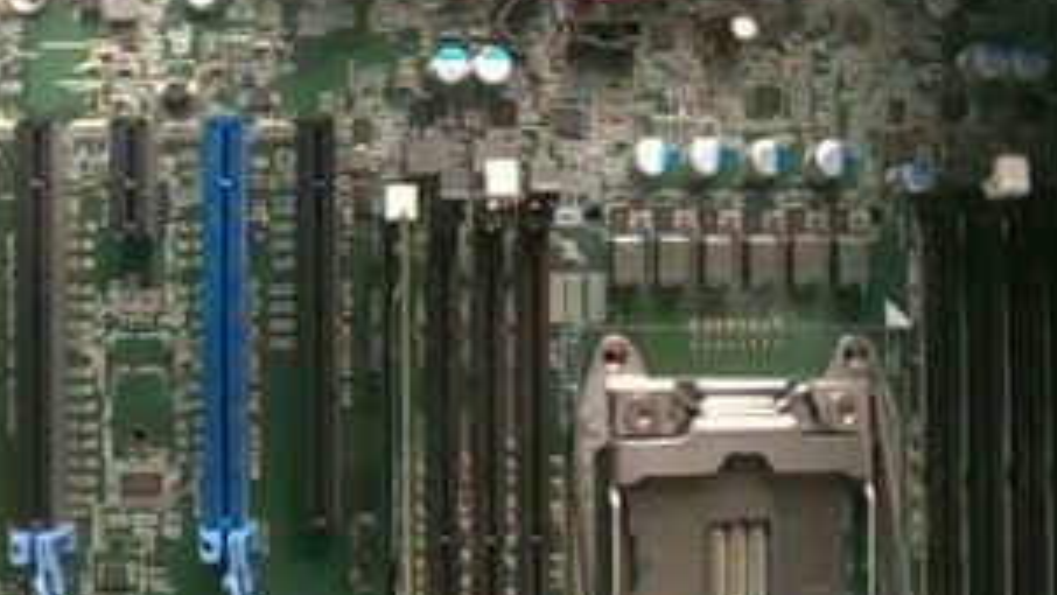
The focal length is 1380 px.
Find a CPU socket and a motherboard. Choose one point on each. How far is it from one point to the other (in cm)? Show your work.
CPU socket: pixel (733, 544), depth ≈ 31.6 cm
Motherboard: pixel (274, 362), depth ≈ 31.4 cm
Gap across the image ≈ 11.3 cm
Depth gap = 31.6 - 31.4 = 0.2 cm
Total distance = √(gap across the image² + depth gap²) = √(11.3² + 0.2²) = 11.3 cm
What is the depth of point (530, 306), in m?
0.313
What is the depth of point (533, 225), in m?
0.309
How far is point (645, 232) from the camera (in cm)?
31.8
